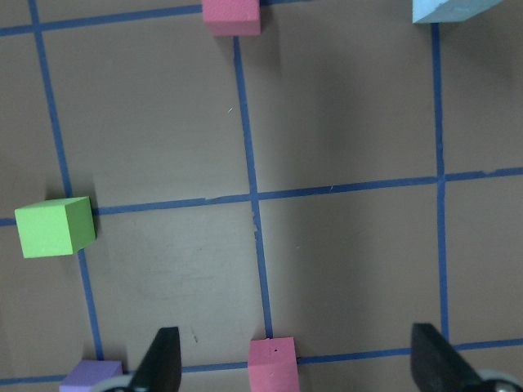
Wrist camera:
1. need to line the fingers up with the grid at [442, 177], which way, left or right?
right
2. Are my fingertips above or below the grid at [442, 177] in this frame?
below
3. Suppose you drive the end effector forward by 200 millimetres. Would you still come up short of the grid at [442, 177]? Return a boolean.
true
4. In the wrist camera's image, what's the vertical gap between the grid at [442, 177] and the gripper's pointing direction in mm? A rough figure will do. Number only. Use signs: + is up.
46
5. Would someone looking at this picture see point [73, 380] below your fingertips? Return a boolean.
true
